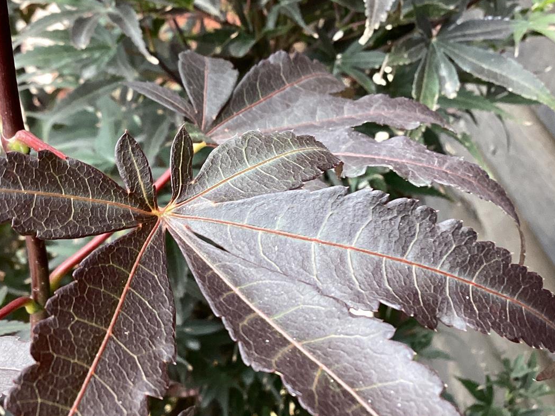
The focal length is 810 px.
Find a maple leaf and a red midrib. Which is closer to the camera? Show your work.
Maple leaf: pixel (319, 117), depth ≈ 13.7 cm
Red midrib: pixel (380, 254), depth ≈ 10.0 cm
Depths: 10.0 < 13.7
Closer to the camera: red midrib
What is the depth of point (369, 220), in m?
0.101
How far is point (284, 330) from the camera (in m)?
0.096
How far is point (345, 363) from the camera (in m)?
0.092
